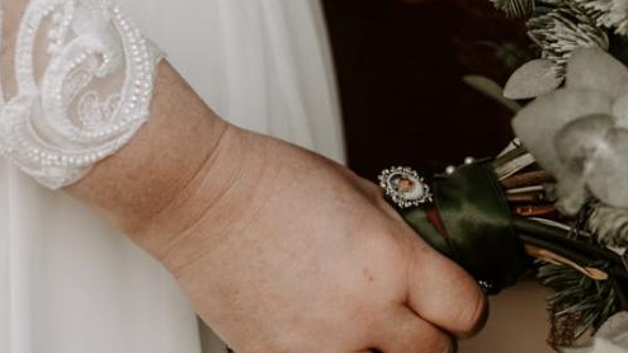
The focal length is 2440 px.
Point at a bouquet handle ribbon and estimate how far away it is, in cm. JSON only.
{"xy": [463, 220], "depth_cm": 95.8}
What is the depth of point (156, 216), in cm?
93.6
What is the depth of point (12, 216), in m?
0.961
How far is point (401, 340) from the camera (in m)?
0.953
